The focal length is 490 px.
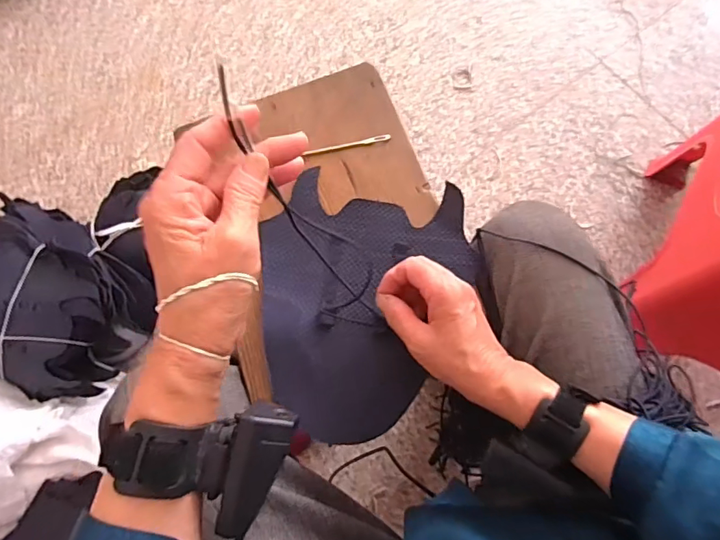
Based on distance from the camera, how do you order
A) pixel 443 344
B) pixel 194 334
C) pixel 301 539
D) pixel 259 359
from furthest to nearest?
pixel 259 359 → pixel 301 539 → pixel 443 344 → pixel 194 334

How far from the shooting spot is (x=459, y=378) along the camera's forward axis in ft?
1.20

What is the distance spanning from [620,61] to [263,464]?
3.420 ft

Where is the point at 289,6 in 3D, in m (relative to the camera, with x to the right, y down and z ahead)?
(-0.151, -0.571, 1.081)

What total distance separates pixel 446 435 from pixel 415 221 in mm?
260

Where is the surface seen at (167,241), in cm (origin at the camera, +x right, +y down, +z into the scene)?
(-10.1, -1.5, 26.7)

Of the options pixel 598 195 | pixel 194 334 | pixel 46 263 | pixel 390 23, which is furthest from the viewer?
pixel 390 23

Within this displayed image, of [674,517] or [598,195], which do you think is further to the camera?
[598,195]

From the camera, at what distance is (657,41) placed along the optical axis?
98.0 cm

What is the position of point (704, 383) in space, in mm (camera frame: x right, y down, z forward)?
(571, 188, 789)

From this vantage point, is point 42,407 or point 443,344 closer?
point 443,344

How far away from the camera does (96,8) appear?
111.5cm

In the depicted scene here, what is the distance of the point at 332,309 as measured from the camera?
1.525 ft

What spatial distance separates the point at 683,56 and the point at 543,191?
0.42m

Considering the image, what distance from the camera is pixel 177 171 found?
10.94 inches

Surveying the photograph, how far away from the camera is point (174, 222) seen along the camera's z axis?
0.27m

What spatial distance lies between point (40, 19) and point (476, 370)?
1243 mm

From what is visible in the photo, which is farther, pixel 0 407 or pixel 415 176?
pixel 0 407

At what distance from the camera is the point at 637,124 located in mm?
923

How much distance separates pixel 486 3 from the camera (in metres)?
1.03

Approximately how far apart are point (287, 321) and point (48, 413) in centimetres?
46.3

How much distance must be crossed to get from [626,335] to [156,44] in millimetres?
1069

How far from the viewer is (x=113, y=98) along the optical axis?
3.443 ft
